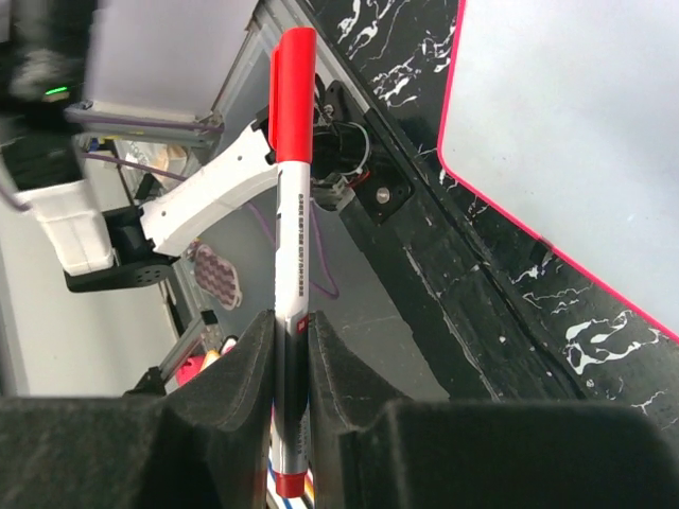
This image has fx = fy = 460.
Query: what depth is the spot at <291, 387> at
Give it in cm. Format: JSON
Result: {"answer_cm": 12.4}
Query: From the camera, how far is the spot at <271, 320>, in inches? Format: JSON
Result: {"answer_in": 4.9}
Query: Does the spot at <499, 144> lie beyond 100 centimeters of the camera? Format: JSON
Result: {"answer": false}
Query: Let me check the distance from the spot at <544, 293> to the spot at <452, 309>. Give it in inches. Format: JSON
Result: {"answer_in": 4.0}
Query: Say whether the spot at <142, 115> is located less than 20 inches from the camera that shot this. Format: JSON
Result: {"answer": false}
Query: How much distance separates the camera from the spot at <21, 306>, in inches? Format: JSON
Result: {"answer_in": 78.4}
